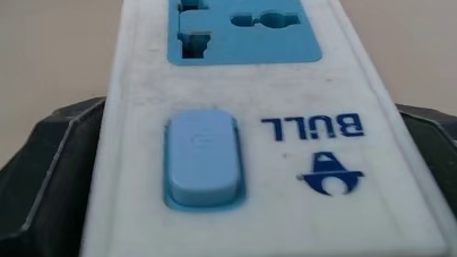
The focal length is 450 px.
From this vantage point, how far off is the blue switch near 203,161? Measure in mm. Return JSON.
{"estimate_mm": 65}
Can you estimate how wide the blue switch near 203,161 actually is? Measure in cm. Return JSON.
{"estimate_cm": 1.1}
